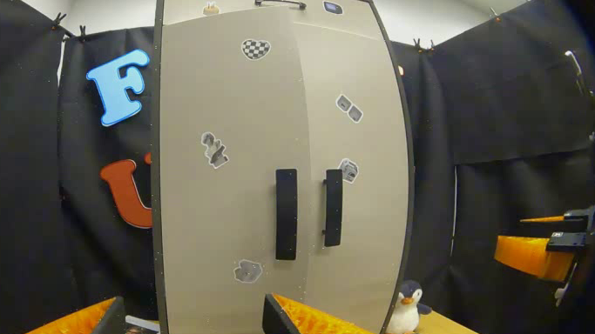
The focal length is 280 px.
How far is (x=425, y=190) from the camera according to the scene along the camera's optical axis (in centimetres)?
126.9

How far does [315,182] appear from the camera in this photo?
0.431 m

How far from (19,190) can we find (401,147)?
1.038 metres

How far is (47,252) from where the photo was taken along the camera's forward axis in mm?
642

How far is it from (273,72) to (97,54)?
952mm

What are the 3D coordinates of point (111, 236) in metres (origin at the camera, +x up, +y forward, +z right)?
(-0.317, 0.905, -0.713)

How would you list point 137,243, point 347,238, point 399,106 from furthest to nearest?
1. point 137,243
2. point 399,106
3. point 347,238

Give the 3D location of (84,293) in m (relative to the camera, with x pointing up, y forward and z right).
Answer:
(-0.640, 0.840, -0.863)

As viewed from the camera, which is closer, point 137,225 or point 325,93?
point 325,93

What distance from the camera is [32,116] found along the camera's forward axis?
0.602 metres

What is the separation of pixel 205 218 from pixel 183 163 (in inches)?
4.00

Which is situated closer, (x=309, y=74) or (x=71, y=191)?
(x=309, y=74)

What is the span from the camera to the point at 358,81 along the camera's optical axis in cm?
48.4

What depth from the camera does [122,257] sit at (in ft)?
3.032

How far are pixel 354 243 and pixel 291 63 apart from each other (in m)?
0.351

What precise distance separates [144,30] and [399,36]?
60.50 inches

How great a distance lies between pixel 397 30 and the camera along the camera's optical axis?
1.605 meters

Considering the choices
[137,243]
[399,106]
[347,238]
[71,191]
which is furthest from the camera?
[137,243]

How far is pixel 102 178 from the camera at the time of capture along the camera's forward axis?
89.1 centimetres

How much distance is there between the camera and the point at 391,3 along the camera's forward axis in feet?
5.301

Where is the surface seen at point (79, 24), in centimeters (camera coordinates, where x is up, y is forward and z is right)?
(100.3, 107.6, -115.4)

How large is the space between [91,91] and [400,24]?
6.229 feet
